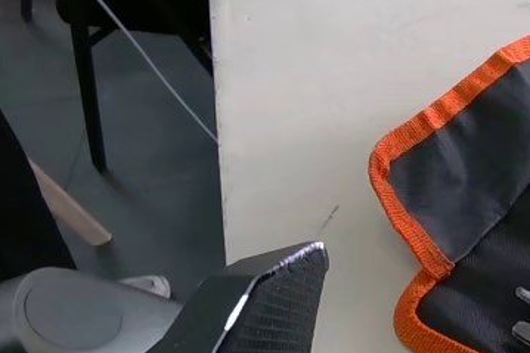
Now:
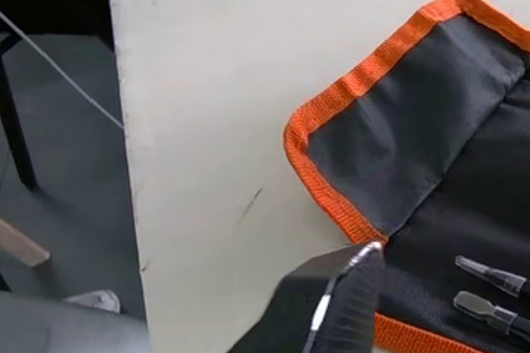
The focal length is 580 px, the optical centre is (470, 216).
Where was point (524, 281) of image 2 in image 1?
out of view
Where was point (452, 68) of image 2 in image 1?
[524, 107]
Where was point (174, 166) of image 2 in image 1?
[262, 176]
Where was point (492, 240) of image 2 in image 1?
out of view
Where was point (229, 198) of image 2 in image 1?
[310, 212]
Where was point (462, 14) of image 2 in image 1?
out of view
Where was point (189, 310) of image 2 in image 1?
hidden
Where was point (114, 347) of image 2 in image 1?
hidden
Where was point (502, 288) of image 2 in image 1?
out of view
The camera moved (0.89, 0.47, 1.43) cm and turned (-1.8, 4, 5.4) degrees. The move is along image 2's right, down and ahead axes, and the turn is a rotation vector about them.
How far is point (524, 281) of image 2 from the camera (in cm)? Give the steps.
Same point in image 1: out of view, so can't triangulate
Depth by eye ≈ 18.4 cm
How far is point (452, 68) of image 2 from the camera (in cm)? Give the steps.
Same point in image 1: (524, 107)
Lens distortion: small
Without the rotation = (524, 107) rotated by (1.8, -4, -5.4) degrees = (472, 86)
Shift in x = 472 − 452 = 20 px
Pixels from centre = 472 − 470 = 2 px
Depth = (focal length × move right − pixels from centre × move ahead) / shift = (580 × 0.89 − 2 × 1.43) / 20 = (516.2 − 2.86) / 20 = 513.34 / 20 = 25.7 cm
